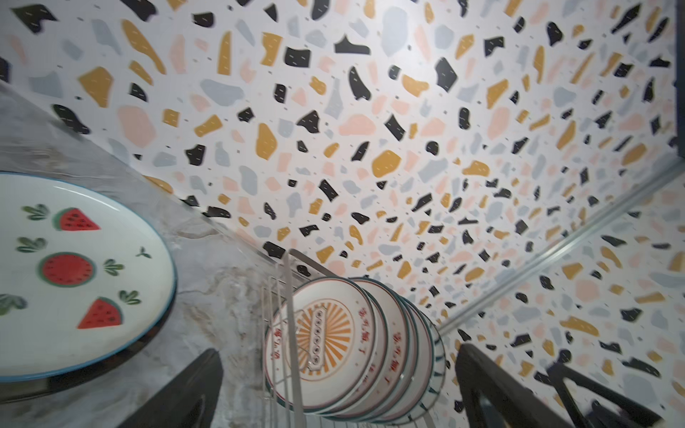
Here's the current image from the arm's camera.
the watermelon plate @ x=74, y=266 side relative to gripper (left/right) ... left
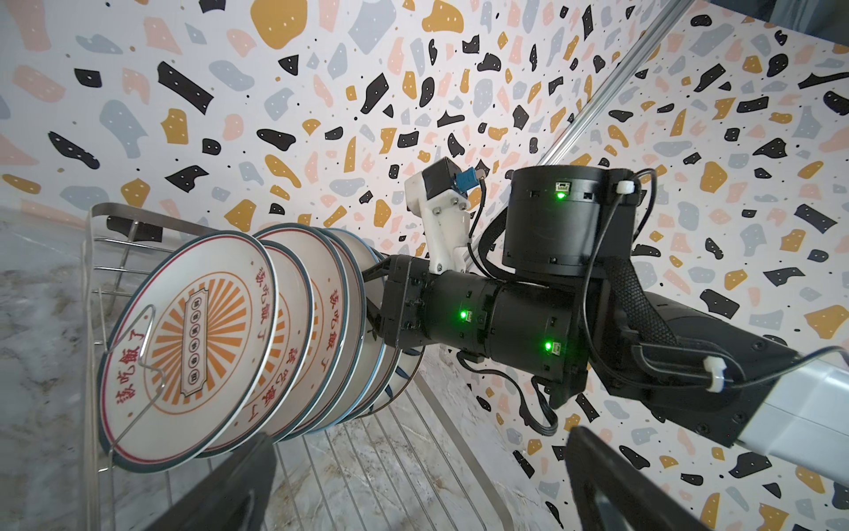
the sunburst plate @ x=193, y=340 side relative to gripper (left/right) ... left
